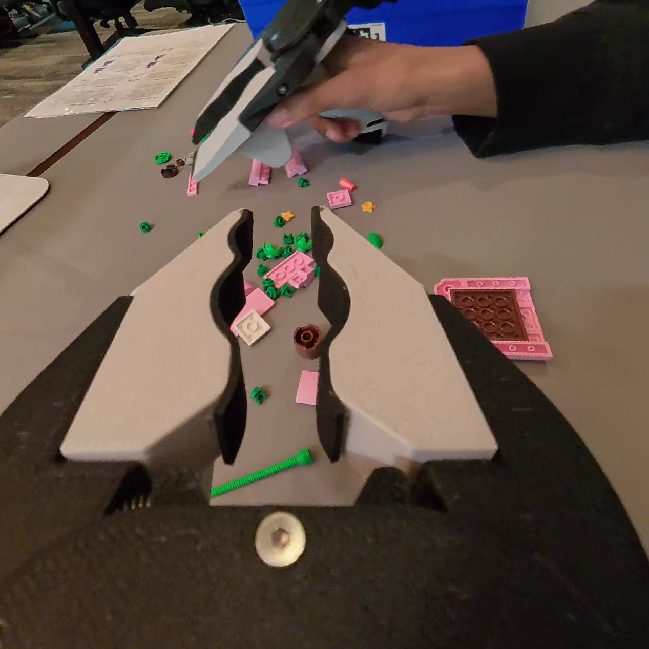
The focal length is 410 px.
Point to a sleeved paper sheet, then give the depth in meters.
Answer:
[137,69], 0.534 meters

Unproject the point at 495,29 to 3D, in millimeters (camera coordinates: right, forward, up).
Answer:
(162, 369, 285)

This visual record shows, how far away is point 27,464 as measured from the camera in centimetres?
6.2

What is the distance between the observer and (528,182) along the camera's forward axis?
0.950 feet

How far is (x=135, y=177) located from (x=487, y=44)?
1.027 ft

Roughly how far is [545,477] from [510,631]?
2.4 centimetres

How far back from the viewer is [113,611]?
4.8 cm

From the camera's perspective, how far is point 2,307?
28.3 centimetres

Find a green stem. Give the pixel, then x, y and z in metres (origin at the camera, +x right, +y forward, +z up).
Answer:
(259, 475), at (-0.031, 0.196, -0.064)

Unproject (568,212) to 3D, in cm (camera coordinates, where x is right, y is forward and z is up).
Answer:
(15.2, 26.8, 7.5)

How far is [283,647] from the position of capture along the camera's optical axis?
4.8 centimetres

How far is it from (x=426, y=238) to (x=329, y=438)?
0.510ft

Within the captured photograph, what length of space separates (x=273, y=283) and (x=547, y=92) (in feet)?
0.733

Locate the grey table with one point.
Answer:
[594,432]

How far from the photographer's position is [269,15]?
1.316ft

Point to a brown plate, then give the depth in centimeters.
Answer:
[493, 317], 22.4 centimeters

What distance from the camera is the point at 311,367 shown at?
228 mm

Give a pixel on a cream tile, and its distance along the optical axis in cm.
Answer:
(251, 328), 24.1 cm

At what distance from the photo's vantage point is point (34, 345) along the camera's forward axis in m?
0.260
